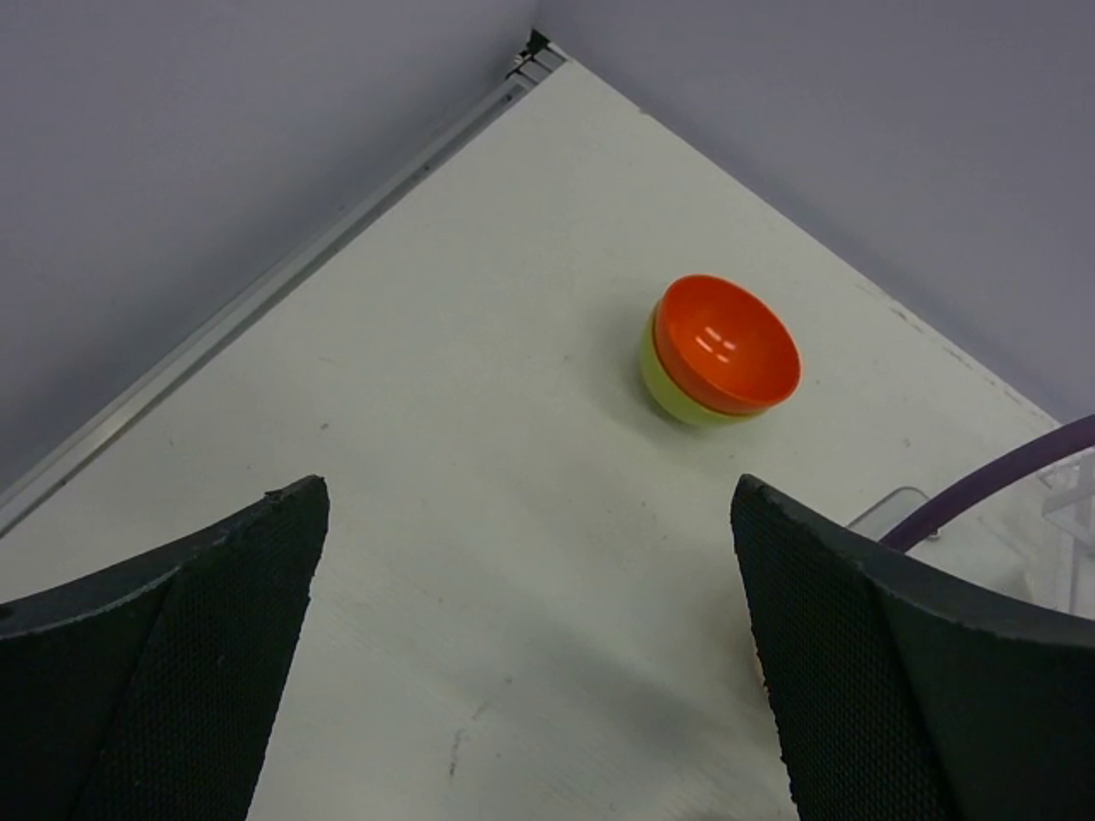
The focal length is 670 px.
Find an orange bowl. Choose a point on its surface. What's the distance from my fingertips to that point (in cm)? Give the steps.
Where the fingertips would meet: at (521, 526), depth ≈ 14.8 cm
Orange bowl: at (728, 351), depth ≈ 50.1 cm
Forward = object depth - fingertip depth = 50.1 - 14.8 = 35.3 cm
Right of the fingertips ≈ 13.6 cm
Down from the fingertips ≈ -7.3 cm
Distance = √(forward² + right² + down²) = √(35.3² + 13.6² + (-7.3)²) = 38.5 cm
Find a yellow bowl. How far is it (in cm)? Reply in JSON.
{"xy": [662, 389], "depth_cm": 46.8}
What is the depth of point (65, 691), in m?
0.071
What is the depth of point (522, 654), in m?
0.399
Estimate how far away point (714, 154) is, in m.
0.684
